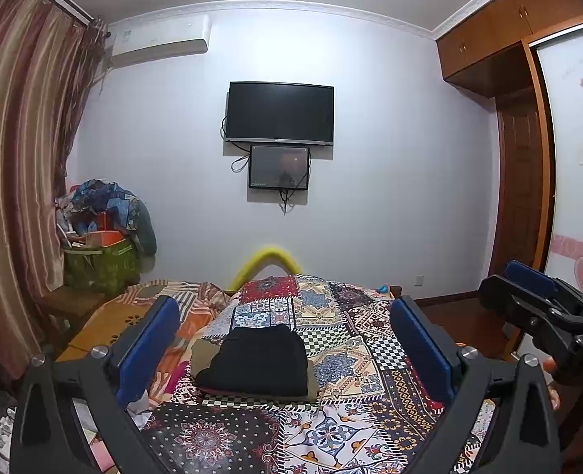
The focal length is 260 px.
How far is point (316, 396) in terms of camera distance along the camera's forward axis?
50.1 cm

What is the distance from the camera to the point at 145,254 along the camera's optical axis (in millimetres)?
1664

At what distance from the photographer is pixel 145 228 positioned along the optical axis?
158.1cm

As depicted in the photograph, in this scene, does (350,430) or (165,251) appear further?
(165,251)

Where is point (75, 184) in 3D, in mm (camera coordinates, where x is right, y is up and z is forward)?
(-1783, 412, 1506)

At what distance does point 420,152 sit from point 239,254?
160.4cm

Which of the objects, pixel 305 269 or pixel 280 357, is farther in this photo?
pixel 305 269

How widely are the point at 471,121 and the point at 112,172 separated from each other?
123.00 inches

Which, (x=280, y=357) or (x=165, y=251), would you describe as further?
(x=165, y=251)

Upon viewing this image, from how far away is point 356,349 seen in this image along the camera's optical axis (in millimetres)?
646

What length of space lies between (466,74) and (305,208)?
1795 millimetres

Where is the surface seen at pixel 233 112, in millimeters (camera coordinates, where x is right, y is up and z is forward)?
(-385, 826, 1527)

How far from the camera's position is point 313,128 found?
1594 millimetres

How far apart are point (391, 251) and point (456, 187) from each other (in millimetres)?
834

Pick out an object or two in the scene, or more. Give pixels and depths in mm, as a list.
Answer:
- patchwork bedspread [337, 427]: 387 mm
- dark television [280, 113]: 1554 mm
- smaller screen [279, 167]: 1627 mm
- black pants [256, 360]: 547 mm
- folded olive-tan garment [201, 352]: 615 mm
- bed [367, 427]: 376 mm

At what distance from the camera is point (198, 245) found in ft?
5.758

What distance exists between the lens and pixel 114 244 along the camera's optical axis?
134.9 cm

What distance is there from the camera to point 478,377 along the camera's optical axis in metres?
0.068
